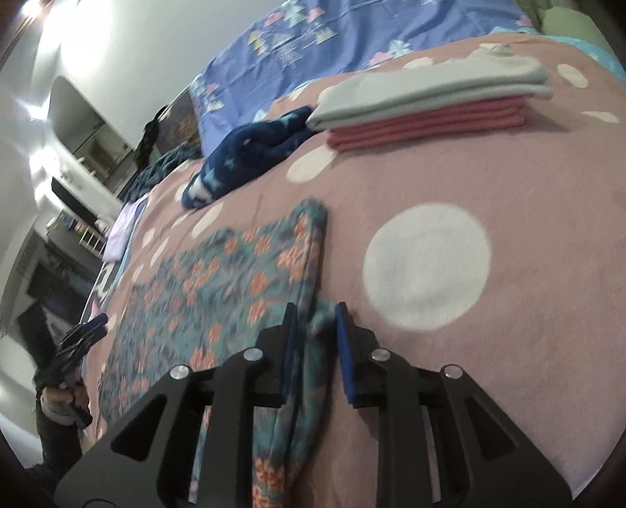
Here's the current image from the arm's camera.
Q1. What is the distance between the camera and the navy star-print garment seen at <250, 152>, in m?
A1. 0.347m

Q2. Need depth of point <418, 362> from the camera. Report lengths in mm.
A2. 90mm

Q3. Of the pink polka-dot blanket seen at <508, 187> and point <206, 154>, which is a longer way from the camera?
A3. point <206, 154>

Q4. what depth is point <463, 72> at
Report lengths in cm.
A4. 13.4cm

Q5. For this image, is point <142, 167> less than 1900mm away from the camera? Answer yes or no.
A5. yes

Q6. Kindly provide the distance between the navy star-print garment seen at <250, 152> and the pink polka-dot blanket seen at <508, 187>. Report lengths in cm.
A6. 34.3cm

